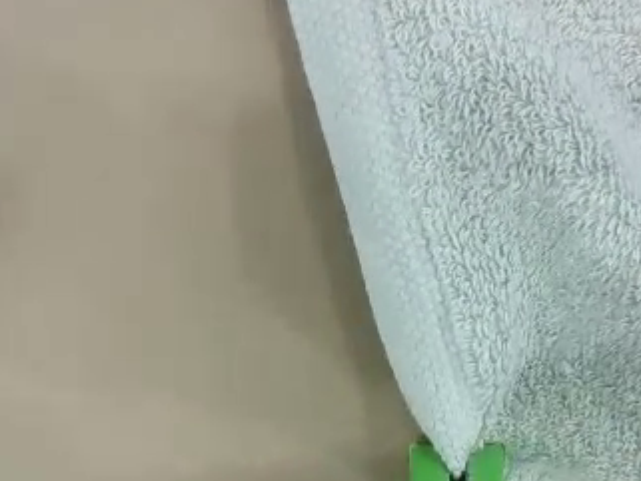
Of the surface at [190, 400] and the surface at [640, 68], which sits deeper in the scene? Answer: The surface at [190, 400].
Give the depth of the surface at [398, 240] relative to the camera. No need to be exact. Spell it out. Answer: Fourteen centimetres.
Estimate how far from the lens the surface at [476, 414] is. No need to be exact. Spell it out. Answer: Fourteen centimetres.
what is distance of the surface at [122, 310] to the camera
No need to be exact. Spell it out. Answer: Fifteen centimetres.
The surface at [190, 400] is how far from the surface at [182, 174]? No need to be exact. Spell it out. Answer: Five centimetres.
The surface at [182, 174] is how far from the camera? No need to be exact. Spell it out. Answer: Fourteen centimetres.
